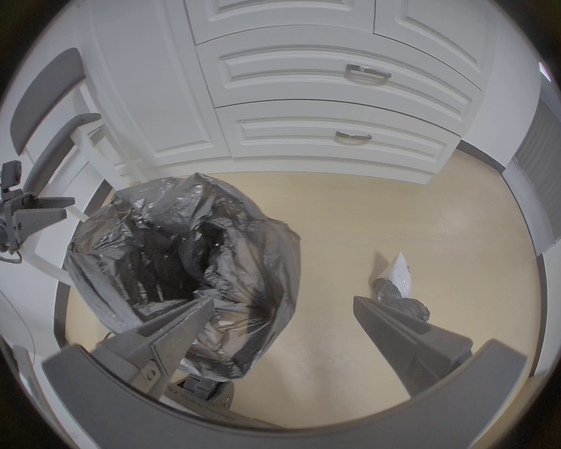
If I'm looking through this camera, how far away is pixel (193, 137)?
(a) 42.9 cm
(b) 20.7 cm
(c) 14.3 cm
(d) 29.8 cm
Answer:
(a) 42.9 cm
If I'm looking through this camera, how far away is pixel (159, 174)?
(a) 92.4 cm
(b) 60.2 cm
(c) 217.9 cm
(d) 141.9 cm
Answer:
(b) 60.2 cm
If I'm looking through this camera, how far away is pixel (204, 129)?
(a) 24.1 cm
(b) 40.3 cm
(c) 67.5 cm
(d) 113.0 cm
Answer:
(b) 40.3 cm
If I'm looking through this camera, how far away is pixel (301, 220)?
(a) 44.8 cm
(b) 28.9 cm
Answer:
(a) 44.8 cm
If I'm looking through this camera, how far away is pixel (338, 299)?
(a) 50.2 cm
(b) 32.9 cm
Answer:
(b) 32.9 cm
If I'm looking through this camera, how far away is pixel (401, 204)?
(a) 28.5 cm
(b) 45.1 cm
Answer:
(b) 45.1 cm
